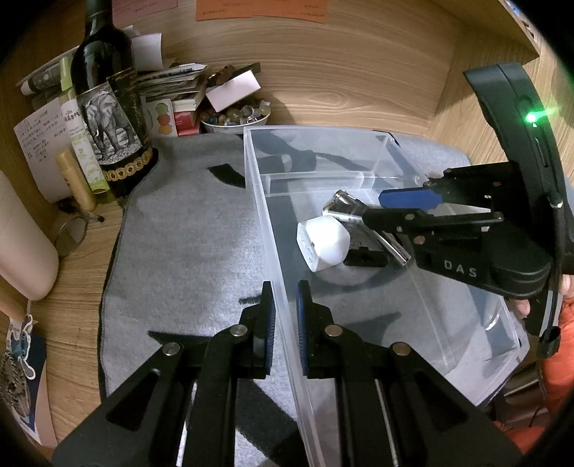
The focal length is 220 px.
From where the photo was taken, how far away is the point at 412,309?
6.64 inches

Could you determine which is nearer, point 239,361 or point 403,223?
point 239,361

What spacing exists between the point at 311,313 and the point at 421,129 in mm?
559

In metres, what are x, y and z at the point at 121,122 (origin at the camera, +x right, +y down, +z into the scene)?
(-0.160, -0.106, 0.148)

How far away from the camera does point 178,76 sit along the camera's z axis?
18.8cm

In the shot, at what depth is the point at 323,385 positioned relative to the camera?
128 mm

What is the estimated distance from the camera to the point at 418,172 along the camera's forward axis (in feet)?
0.599

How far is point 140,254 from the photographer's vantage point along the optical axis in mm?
178

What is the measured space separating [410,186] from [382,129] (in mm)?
312

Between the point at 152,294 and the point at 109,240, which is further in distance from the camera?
the point at 109,240

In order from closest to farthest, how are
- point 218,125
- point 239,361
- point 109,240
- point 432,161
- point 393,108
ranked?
point 239,361
point 109,240
point 218,125
point 432,161
point 393,108

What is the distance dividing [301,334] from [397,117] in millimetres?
507

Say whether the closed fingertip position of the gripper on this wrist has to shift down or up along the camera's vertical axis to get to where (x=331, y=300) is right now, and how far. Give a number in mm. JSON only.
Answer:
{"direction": "down", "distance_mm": 21}

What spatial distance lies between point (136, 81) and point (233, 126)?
14.9 cm

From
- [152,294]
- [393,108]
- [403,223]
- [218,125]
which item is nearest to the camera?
[403,223]

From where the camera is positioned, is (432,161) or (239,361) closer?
(239,361)

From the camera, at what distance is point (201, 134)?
264 millimetres

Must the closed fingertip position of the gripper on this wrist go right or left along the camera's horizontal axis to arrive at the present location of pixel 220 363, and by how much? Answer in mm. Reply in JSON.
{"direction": "left", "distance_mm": 21}

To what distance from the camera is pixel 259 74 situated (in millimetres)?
301

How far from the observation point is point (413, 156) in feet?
1.127

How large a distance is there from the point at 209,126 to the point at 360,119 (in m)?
0.311

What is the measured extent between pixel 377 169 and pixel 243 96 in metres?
0.206

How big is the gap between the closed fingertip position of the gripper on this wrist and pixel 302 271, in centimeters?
5.7

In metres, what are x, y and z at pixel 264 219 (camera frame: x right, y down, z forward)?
(-0.012, -0.007, 0.120)

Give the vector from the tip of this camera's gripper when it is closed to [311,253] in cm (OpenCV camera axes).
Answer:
(1.9, -1.8, 3.9)

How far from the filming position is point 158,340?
134 mm

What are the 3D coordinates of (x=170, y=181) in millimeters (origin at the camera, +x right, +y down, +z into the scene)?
(-141, -61, 234)
